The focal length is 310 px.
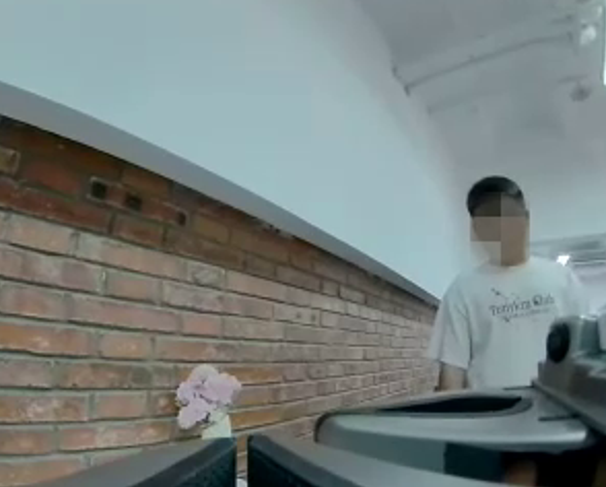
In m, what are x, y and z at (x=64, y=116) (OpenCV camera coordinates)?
(-0.343, -0.206, 0.376)

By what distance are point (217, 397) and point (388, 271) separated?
0.91 m

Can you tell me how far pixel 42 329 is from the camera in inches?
14.73

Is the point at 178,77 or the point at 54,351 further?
the point at 178,77

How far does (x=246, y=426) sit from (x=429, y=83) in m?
2.30

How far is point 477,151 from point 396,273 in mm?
2793

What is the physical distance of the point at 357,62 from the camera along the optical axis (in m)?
1.38

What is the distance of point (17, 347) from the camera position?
1.100 feet

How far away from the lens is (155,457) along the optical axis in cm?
7.4

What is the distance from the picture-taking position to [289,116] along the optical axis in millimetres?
813

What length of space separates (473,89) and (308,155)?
245.2 cm

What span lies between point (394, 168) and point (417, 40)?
1.27 metres

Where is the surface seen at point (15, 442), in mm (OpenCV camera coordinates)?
(-436, 297, 288)

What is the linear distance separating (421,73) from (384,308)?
5.121 feet

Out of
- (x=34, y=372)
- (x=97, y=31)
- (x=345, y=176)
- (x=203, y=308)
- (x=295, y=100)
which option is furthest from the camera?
(x=345, y=176)

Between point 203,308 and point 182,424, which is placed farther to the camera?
point 203,308

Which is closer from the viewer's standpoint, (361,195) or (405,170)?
(361,195)

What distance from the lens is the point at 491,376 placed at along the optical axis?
0.78 m

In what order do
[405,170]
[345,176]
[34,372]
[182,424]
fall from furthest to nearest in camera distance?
[405,170] > [345,176] > [182,424] > [34,372]

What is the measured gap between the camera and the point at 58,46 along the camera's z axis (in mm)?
343

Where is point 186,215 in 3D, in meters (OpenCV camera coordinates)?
(-0.252, -0.066, 0.653)

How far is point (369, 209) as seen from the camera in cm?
113.9

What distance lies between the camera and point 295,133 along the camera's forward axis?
2.692 feet
